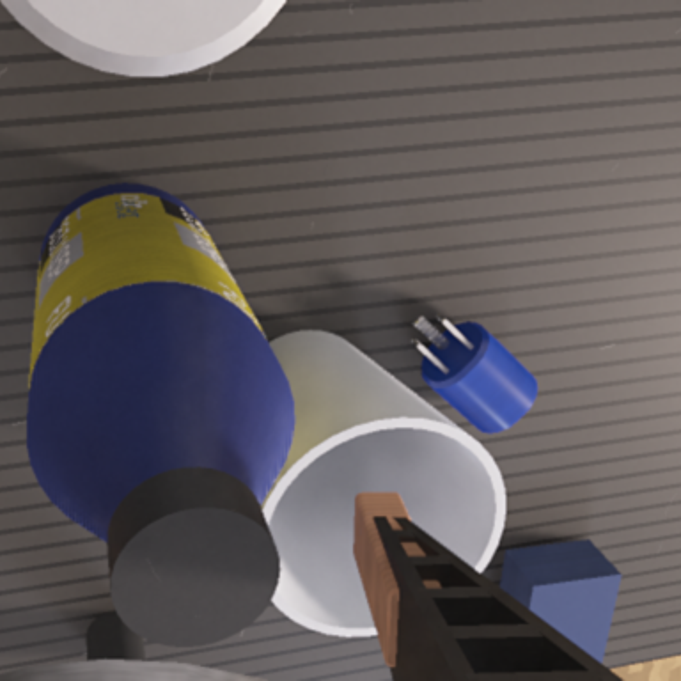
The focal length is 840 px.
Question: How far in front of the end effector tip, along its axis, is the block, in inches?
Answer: Around 6.7 inches.

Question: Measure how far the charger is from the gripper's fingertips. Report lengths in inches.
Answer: Around 7.0 inches.

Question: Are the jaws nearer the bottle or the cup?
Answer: The bottle.

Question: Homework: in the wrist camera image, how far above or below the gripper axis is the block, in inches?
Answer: Down: 5.0 inches.

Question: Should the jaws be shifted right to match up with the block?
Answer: Yes.

